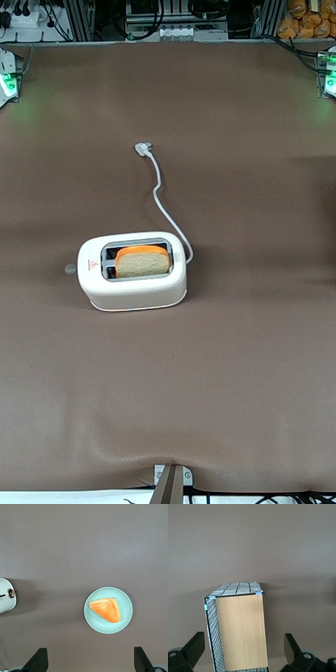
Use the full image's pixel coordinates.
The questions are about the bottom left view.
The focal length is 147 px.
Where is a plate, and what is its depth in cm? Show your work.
Pixel: (125, 609)
Opposite edges: (84, 610), (132, 610)
Span in pixels = 132 - 84 = 48 px
Actual span ≈ 20.2 cm
Distance from the camera = focal length · actual span / span in pixels = 147 · 20.2 / 48 = 61.9 cm
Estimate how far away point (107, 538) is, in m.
0.573
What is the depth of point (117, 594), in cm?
60.5
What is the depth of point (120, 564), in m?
0.592
